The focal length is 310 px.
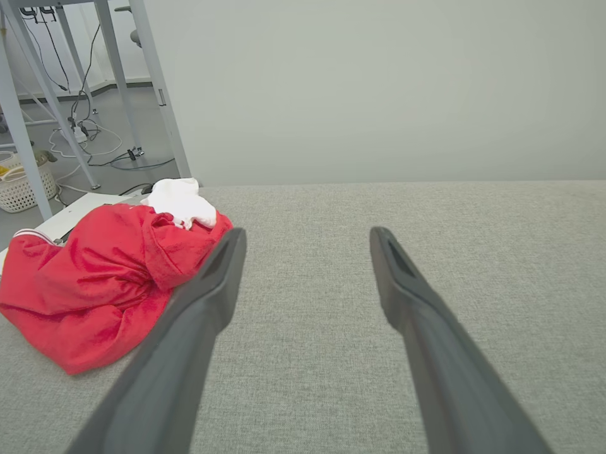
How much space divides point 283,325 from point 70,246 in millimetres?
212

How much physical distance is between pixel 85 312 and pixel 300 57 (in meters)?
0.529

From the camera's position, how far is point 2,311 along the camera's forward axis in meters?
0.261

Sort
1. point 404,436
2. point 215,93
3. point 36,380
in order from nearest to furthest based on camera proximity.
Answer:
point 404,436 < point 36,380 < point 215,93

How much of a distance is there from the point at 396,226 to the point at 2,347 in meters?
0.407

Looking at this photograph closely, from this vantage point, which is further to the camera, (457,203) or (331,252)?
(457,203)

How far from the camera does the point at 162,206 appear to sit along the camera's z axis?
34.3 cm

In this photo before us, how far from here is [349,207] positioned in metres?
0.400

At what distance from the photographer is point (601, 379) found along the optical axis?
214 mm

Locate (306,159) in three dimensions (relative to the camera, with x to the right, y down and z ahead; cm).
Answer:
(0.8, -15.4, 68.9)

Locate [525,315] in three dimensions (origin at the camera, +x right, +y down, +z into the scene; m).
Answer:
(0.184, 0.073, 0.255)

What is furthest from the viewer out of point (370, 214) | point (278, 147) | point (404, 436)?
point (278, 147)

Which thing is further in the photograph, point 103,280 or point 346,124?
point 346,124

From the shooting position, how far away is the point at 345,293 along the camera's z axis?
0.283 metres

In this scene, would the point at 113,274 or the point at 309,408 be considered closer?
the point at 309,408

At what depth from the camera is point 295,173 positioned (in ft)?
2.347

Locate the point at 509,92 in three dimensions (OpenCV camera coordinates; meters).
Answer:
(0.387, -0.254, 0.567)

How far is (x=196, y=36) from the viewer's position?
0.553 m

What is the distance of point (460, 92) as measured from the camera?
0.575 m

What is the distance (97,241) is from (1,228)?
1.217 meters

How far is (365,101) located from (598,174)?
21.10 inches

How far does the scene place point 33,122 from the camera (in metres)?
2.032

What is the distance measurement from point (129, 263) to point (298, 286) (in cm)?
15.1
